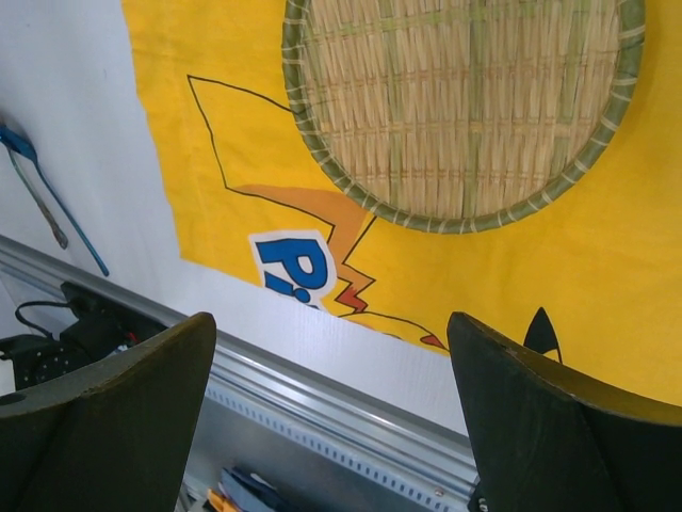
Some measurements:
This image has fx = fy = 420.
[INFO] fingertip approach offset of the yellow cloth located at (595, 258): 0.075 meters.
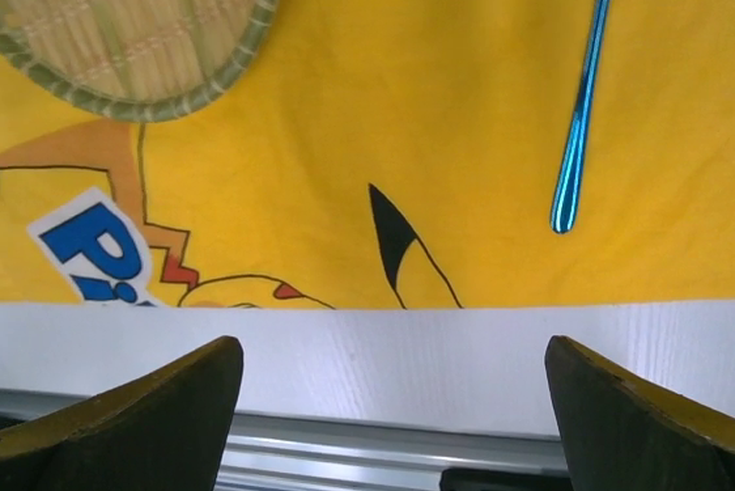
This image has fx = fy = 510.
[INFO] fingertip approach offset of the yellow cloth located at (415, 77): 0.127 meters.
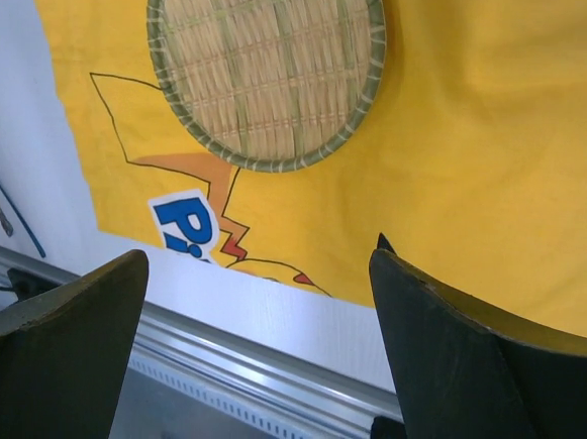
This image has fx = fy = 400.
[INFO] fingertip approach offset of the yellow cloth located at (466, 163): 0.098 meters.
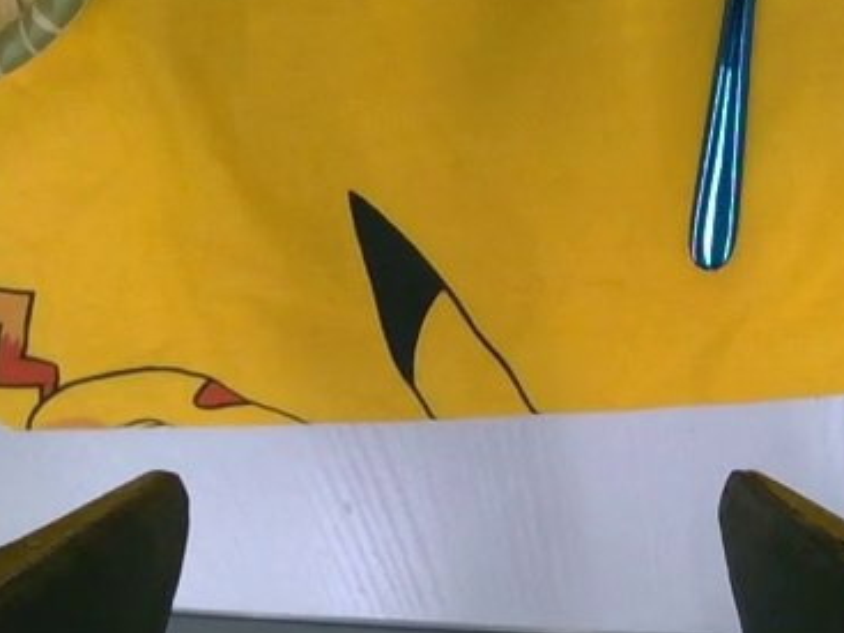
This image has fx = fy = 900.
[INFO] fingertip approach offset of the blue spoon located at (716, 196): 0.090 meters.
